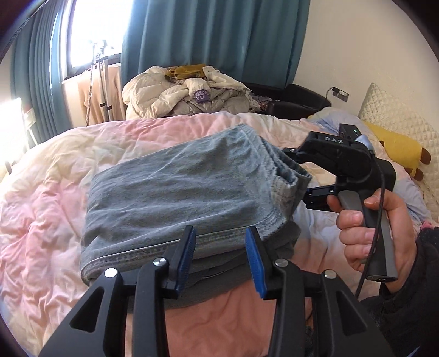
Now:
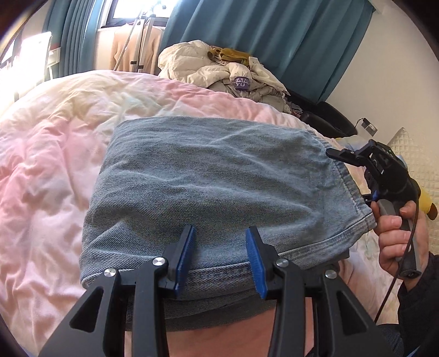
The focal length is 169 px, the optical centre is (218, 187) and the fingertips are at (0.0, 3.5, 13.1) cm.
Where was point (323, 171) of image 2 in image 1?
[248, 159]
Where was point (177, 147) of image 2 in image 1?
[125, 186]
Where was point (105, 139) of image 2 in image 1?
[87, 190]
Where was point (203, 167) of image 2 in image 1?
[143, 195]
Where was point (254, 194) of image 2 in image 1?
[179, 204]
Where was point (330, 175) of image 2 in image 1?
[253, 158]
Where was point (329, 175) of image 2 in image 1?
[253, 159]
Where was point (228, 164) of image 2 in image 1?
[160, 187]
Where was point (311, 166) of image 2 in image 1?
[237, 161]
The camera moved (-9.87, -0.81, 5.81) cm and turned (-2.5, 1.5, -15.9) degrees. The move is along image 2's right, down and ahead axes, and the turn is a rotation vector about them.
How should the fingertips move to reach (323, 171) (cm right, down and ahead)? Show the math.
In image 1: (248, 159)
Lens distortion: too large to triangulate
Depth by eye: about 21.5 cm
Right of the camera: about 15.5 cm
Down from the camera: about -2.4 cm
From the fingertips = (right, down, depth) - fingertips = (15.5, -2.4, 21.5) - (0.0, 3.5, 13.1) = (15.5, -5.9, 8.4) cm
If I closed now, would that point be between the fingertips? no
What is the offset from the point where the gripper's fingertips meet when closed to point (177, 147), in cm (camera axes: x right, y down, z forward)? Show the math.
In image 1: (125, 186)
Lens distortion: too large to triangulate
Depth by eye: about 16.6 cm
Right of the camera: about -4.2 cm
Down from the camera: about -4.2 cm
From the fingertips = (right, down, depth) - fingertips = (-4.2, -4.2, 16.6) - (0.0, 3.5, 13.1) = (-4.2, -7.7, 3.5) cm
If I closed now, would that point be between the fingertips? no
